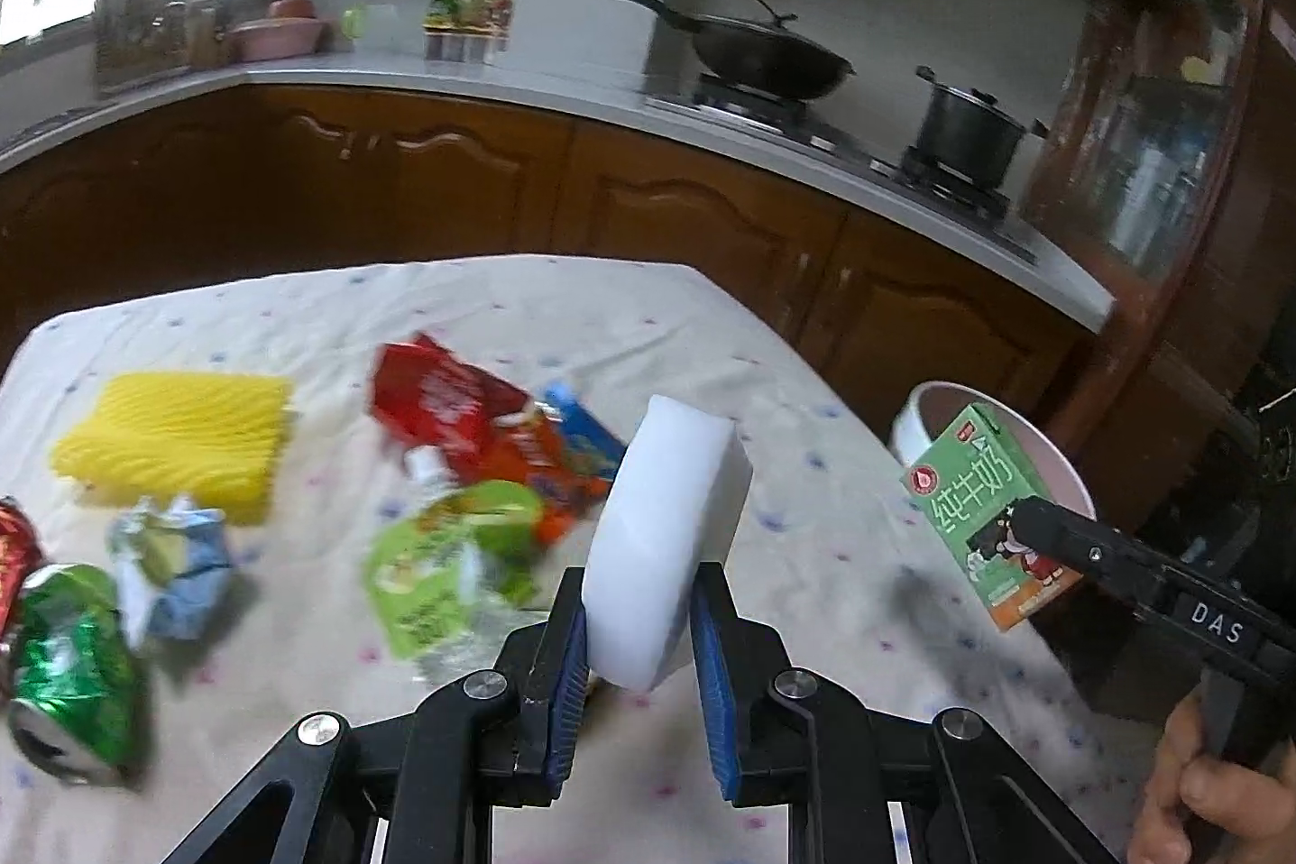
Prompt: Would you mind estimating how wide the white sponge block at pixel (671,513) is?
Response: About 2 cm across.

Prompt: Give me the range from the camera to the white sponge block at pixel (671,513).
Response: Maybe 10 cm.

